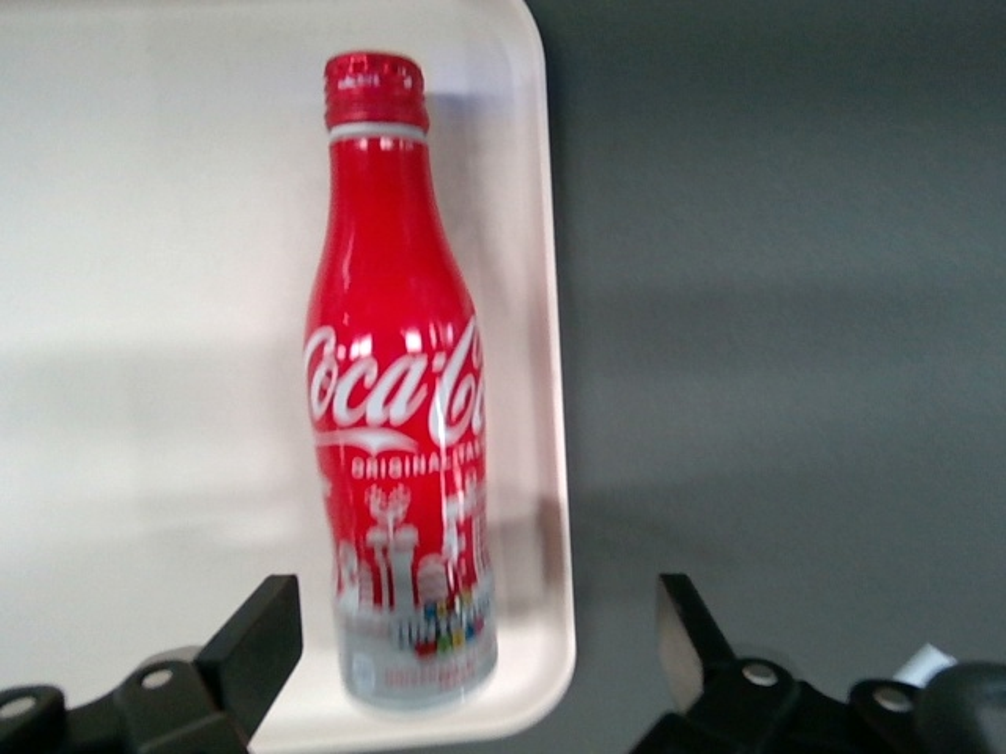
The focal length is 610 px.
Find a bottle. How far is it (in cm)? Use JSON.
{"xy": [393, 349], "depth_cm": 16.0}
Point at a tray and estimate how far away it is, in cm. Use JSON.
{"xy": [165, 148], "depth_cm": 19.5}
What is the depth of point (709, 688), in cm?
9.3
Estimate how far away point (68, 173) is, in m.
0.194
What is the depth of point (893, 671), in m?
0.246
